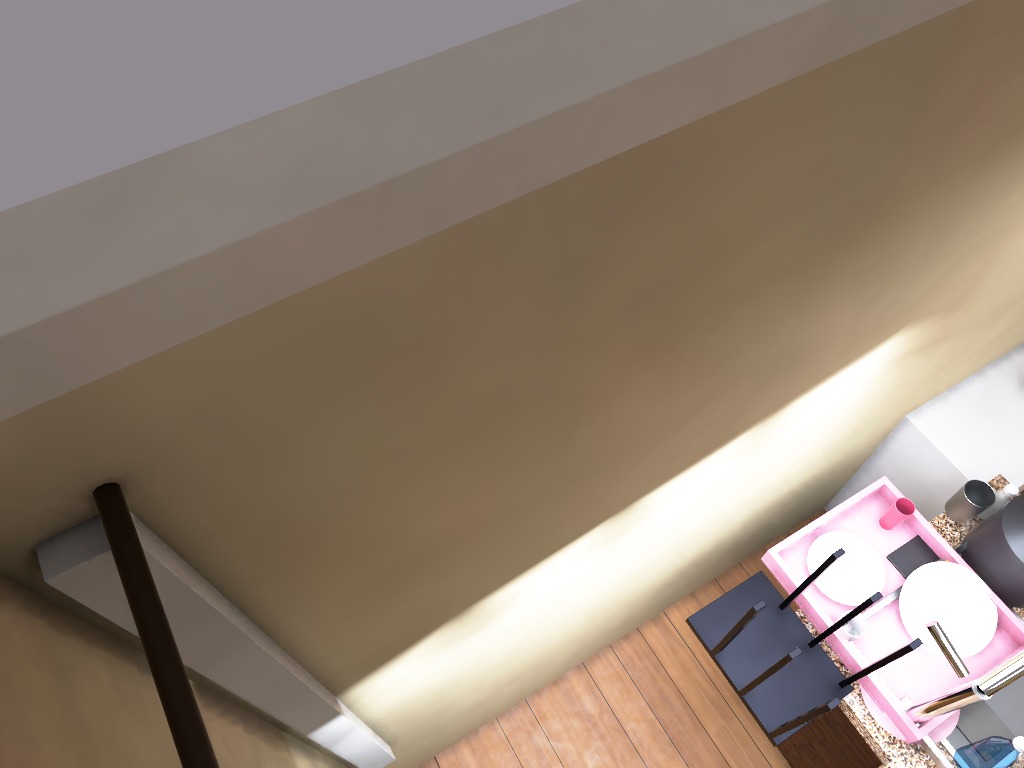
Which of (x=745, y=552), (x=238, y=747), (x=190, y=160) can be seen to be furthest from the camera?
(x=745, y=552)

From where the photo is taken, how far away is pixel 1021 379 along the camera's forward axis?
8.874 feet

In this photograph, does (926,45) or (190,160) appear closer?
(190,160)

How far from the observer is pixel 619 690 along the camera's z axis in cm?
294.1

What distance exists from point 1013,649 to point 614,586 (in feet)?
3.603

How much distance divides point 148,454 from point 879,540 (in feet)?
7.116

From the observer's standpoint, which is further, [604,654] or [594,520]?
[604,654]

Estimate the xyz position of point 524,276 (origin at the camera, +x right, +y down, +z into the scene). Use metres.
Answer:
(0.013, -0.110, 0.788)

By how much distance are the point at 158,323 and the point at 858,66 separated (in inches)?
29.17

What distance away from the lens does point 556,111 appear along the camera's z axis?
24.92 inches

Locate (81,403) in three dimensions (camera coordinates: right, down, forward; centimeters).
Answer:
(-33.5, 1.5, 59.9)

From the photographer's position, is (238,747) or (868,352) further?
(868,352)

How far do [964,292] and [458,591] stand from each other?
1.341 m

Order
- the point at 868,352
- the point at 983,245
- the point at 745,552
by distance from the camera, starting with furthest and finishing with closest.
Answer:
the point at 745,552
the point at 868,352
the point at 983,245

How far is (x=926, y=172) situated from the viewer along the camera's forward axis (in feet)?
3.723

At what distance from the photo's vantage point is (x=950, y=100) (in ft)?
3.273

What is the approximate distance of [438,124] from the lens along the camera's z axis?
2.048 feet

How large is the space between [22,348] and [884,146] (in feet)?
3.234

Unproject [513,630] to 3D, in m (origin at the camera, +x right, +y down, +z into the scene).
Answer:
(0.004, 0.629, 1.963)

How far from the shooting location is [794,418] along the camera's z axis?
1838mm

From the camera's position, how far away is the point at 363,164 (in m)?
0.600

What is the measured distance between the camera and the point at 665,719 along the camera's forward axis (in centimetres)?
288.6

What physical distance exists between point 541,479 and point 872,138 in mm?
679
